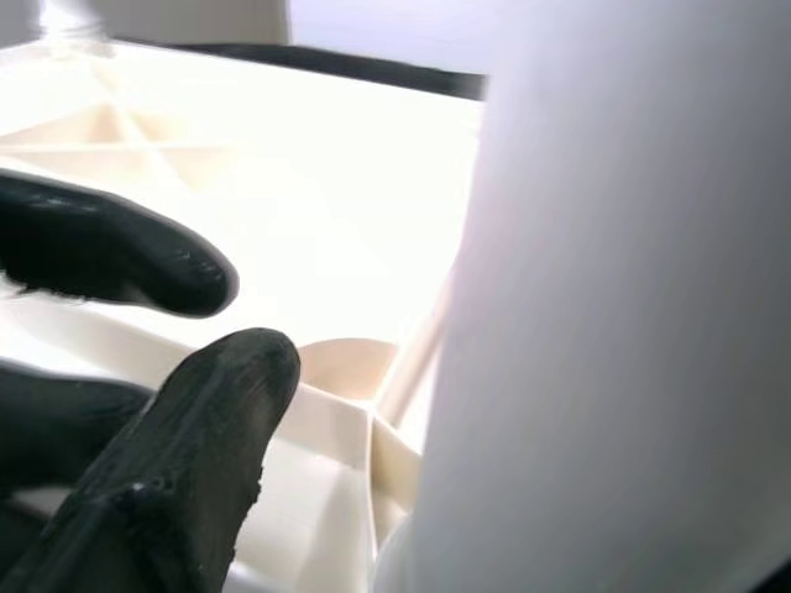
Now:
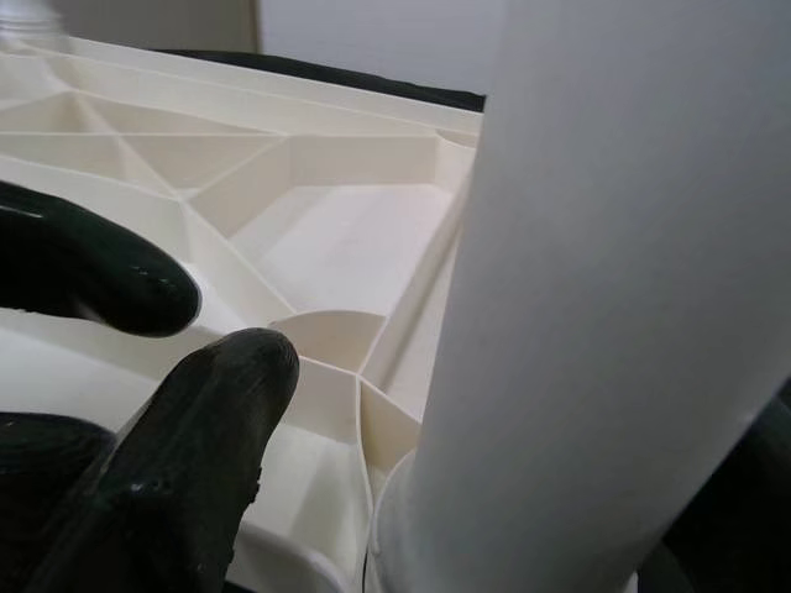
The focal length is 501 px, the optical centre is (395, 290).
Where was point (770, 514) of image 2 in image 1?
out of view
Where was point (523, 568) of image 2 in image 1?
out of view
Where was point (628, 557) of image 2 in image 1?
out of view
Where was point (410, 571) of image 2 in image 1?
out of view
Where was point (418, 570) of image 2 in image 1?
out of view
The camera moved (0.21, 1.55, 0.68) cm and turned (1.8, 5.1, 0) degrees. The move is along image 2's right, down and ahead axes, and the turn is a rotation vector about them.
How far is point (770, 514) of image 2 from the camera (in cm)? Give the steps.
Same point in image 1: out of view, so can't triangulate
Estimated depth ≈ 5.8 cm
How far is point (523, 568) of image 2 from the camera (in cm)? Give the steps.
Same point in image 1: out of view, so can't triangulate
Estimated depth ≈ 6.3 cm
